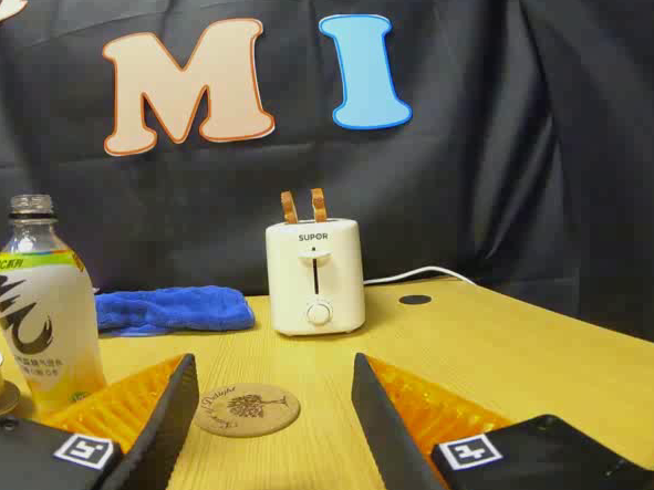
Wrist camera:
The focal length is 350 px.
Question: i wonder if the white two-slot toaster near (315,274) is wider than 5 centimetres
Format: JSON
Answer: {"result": true}

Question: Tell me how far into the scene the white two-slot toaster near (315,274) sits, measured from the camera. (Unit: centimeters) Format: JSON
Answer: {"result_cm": 46.1}

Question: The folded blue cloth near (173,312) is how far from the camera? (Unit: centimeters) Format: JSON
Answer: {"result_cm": 51.1}

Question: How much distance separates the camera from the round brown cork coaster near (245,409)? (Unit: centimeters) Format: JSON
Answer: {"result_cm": 26.7}

